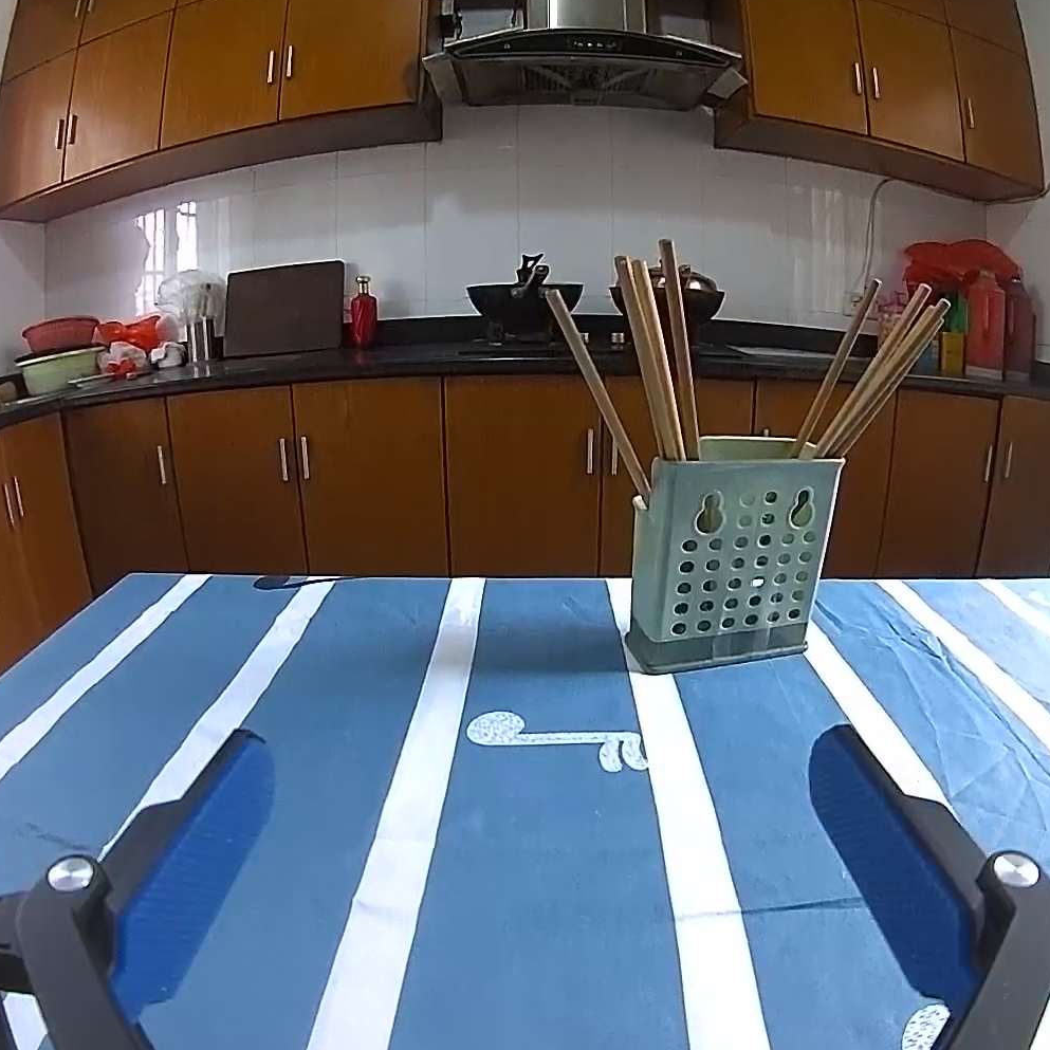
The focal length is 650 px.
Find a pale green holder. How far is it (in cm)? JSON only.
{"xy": [732, 532], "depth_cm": 39.3}
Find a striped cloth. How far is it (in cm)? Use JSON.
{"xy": [544, 947], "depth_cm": 22.0}
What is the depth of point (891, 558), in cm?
166.3
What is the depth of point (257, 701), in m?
0.376
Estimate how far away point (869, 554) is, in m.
1.657
